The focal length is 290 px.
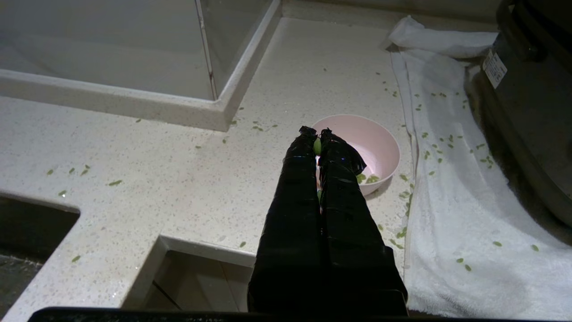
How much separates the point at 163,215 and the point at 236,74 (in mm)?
240

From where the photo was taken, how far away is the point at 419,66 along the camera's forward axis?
1.820ft

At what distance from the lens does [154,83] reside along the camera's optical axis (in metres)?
0.400

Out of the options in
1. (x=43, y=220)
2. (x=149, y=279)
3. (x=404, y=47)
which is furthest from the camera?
(x=404, y=47)

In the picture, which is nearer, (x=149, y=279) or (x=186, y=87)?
(x=149, y=279)

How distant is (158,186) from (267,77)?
0.903 ft

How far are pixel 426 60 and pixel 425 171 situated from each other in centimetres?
28.7

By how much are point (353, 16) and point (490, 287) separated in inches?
23.18

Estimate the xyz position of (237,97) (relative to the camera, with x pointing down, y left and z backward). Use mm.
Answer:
(-106, 80, -451)

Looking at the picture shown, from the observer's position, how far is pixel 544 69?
327mm

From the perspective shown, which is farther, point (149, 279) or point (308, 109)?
point (308, 109)

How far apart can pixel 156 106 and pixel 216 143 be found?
100mm

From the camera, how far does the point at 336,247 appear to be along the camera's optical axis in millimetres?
78

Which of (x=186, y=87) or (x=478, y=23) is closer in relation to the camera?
(x=186, y=87)

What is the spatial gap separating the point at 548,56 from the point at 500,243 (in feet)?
0.702

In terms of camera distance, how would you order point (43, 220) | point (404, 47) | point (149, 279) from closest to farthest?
point (149, 279), point (43, 220), point (404, 47)

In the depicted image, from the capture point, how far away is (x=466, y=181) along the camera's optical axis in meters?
0.385

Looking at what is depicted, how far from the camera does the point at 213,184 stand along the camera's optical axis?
0.367 m

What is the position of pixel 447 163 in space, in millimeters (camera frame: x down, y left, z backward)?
(-4, -219, -402)

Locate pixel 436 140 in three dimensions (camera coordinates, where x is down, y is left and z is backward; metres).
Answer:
(-0.038, -0.218, -0.430)

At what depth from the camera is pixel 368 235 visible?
8.2 centimetres

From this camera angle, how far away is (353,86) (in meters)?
0.515

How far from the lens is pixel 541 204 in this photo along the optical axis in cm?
36.0
